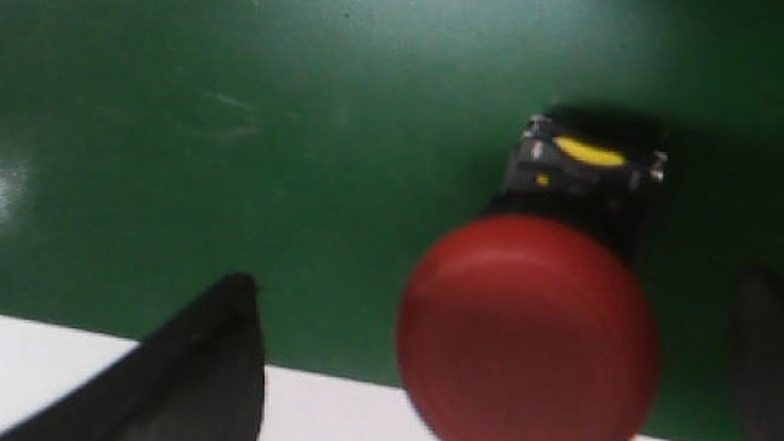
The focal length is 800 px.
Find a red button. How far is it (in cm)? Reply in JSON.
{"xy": [530, 340], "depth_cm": 12.5}
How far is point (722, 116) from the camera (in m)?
0.17
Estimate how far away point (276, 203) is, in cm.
20.3
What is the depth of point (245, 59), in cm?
19.8
